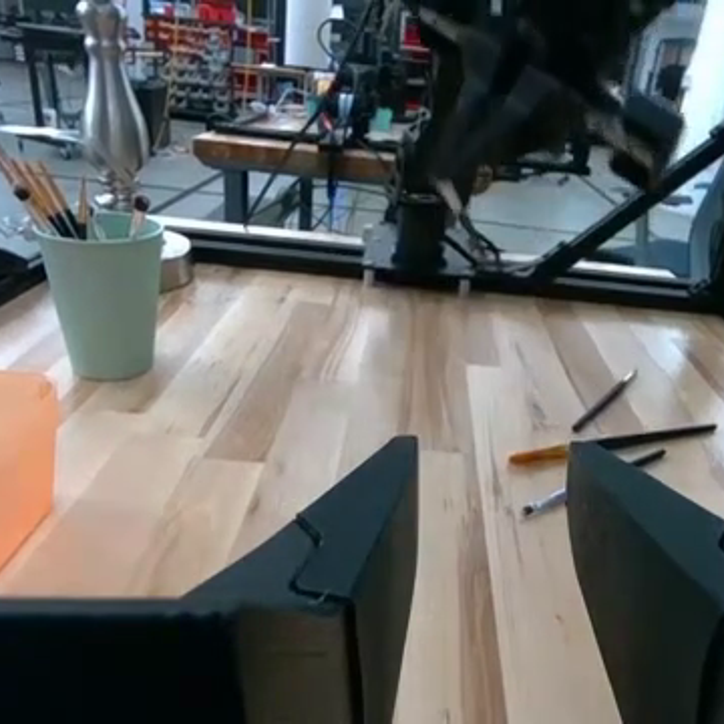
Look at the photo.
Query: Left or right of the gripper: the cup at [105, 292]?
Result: left
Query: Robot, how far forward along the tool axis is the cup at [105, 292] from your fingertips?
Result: roughly 0.34 m
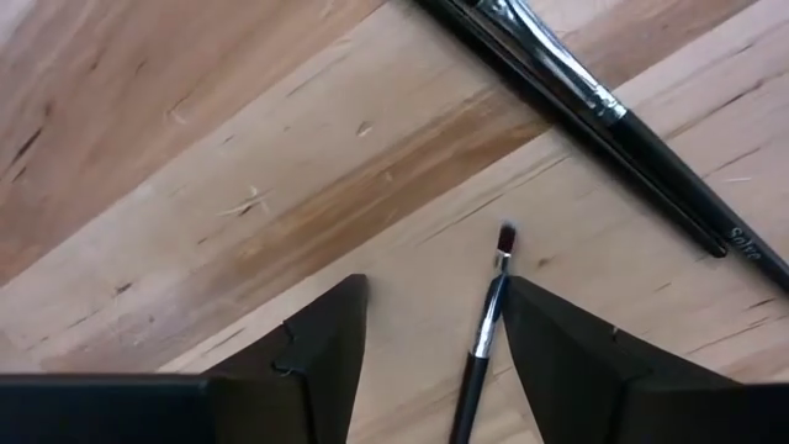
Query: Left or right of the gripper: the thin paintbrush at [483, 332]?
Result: right
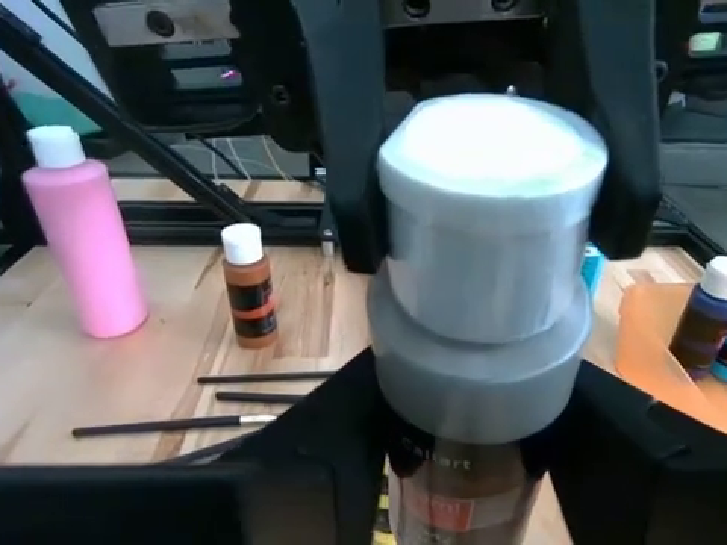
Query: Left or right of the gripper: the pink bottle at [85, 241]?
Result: left
